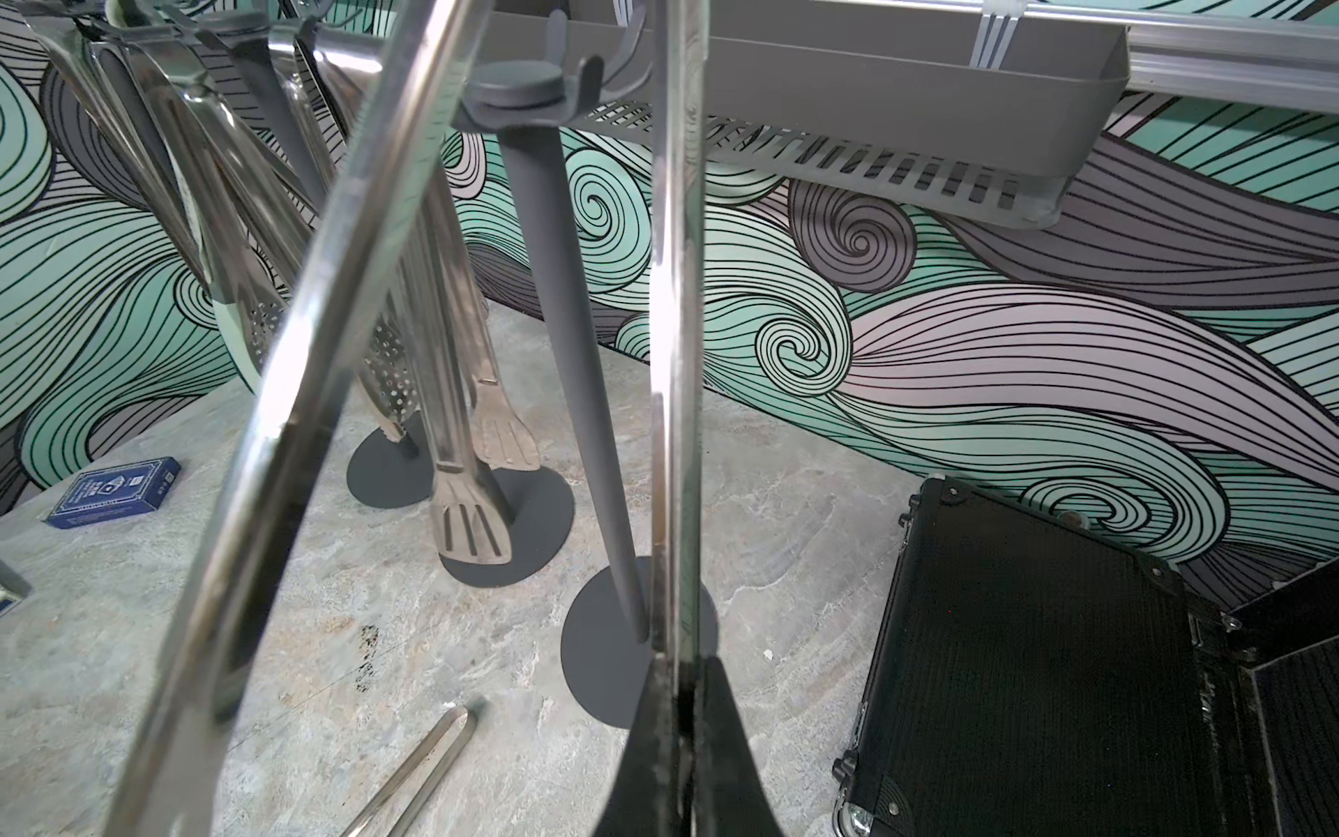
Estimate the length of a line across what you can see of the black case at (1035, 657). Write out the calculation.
Real size ≈ 29.4 cm
Opposite edges: (874, 657), (1223, 657)
Size in pixels = 1223 − 874 = 349 px
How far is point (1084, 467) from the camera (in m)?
0.452
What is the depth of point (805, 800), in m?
0.351
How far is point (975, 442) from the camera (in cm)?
49.7
